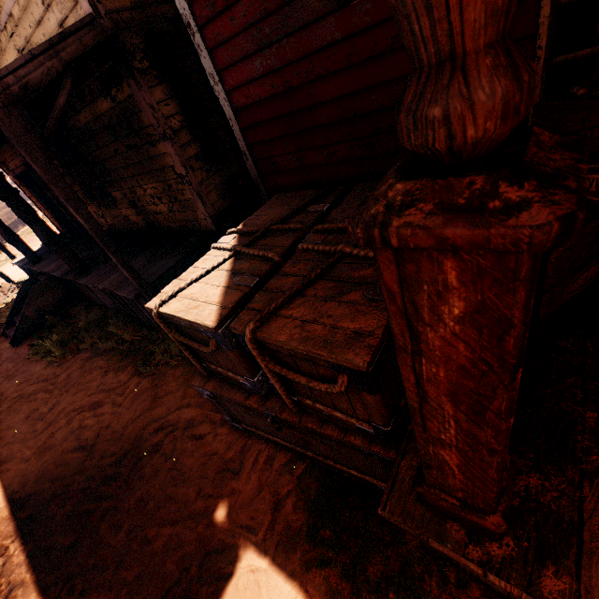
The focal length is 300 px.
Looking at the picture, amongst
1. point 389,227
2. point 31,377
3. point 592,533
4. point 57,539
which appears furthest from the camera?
point 31,377

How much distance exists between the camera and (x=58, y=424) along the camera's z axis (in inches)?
181

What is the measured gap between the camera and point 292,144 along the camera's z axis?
3795 mm

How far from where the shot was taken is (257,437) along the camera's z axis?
3289 millimetres

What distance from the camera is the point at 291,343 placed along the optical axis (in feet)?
5.35

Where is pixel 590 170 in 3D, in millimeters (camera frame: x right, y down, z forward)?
(1726, -765, 1779)

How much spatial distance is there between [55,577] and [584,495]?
14.4 ft

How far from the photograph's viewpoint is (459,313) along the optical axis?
2.10ft

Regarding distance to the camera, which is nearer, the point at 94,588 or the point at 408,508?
the point at 408,508

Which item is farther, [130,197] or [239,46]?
[130,197]

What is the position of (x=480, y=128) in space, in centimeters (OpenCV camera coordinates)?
(27, -26, 45)

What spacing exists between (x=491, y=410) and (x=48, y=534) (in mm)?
4708

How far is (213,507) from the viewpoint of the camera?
2.90 metres

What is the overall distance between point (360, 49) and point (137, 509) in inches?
199

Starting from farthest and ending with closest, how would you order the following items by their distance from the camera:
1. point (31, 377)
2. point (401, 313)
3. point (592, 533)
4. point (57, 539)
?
point (31, 377)
point (57, 539)
point (592, 533)
point (401, 313)

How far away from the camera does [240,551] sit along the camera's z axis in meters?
2.54

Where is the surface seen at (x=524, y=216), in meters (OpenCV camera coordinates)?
(0.33, -0.12, 0.44)

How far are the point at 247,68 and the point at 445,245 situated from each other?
3.99m

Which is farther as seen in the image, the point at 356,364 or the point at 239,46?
the point at 239,46

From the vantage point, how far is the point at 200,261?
2.90 m

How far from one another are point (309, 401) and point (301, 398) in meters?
0.07

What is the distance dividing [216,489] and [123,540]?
3.36 feet

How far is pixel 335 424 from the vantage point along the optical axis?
2.16m
